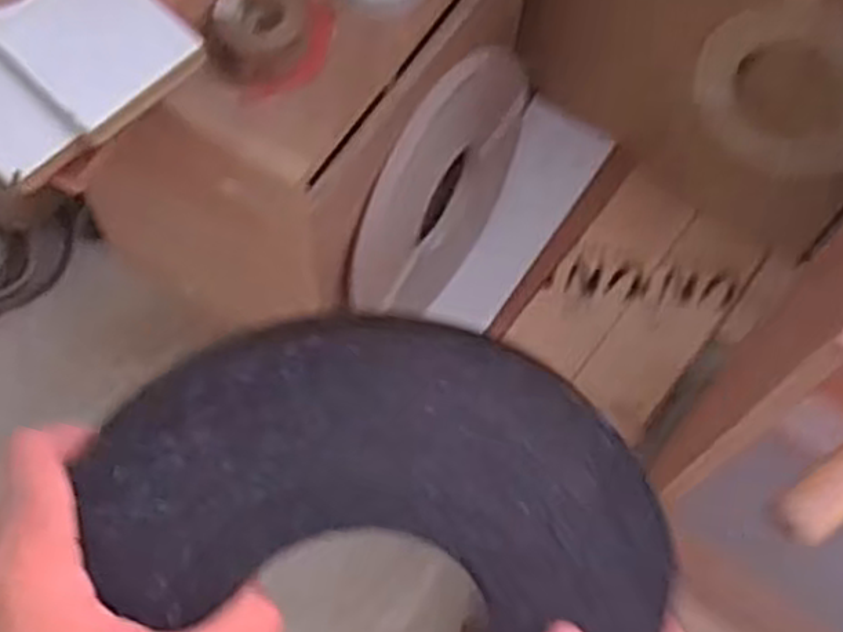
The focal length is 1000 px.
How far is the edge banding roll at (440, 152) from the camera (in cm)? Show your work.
Edge pixels: (507, 51), (376, 313)
True span ≈ 39.8 cm
Apparent span = √((507 − 376)² + (313 − 51)²) = 293 px
Depth = focal length × true span ÷ apparent span = 1000 × 39.8 ÷ 293 = 135.8 cm
